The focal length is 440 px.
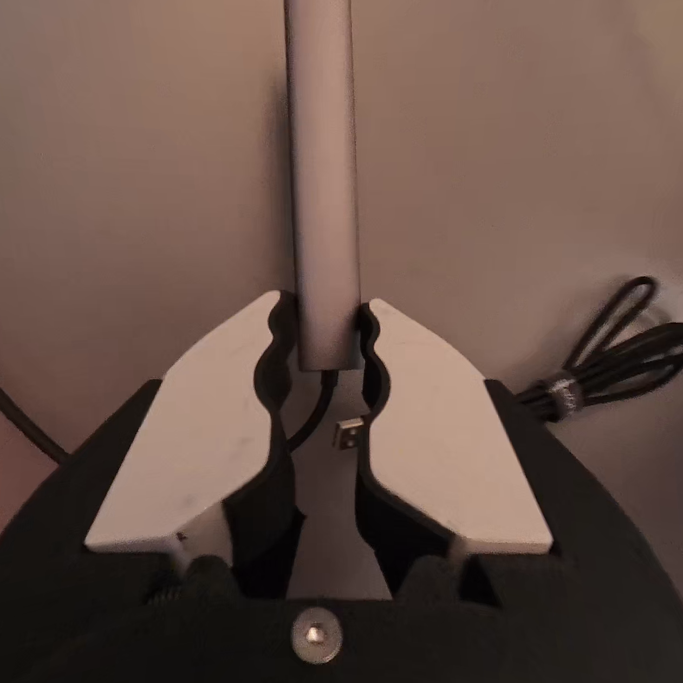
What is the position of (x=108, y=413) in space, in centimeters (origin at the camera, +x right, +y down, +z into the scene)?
(-8.9, 2.7, 16.4)

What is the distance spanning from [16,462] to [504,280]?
21.4 centimetres

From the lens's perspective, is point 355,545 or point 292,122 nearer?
point 292,122

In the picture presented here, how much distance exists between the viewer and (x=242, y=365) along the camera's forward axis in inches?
3.82

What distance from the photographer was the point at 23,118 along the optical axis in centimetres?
14.1

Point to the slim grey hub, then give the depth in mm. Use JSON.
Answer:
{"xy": [319, 149], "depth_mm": 132}

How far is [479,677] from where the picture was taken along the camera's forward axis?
48 mm

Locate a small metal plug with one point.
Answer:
(352,433)

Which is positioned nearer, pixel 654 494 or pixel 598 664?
pixel 598 664

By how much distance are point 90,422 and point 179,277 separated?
0.06 metres

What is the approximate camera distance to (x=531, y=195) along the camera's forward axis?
20.3 cm

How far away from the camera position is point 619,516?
0.07 m

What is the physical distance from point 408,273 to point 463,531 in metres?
0.14

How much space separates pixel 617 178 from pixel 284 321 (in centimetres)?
19.5

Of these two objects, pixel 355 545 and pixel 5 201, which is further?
pixel 355 545

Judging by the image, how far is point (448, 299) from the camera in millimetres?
199

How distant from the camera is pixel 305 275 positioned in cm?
13.7

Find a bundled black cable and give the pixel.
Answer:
(643,351)

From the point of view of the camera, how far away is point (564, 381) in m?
0.21

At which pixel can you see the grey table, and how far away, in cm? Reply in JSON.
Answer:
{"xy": [36, 65], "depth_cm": 14.0}

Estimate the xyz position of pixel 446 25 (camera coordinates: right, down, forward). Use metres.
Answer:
(0.043, -0.131, 0.178)
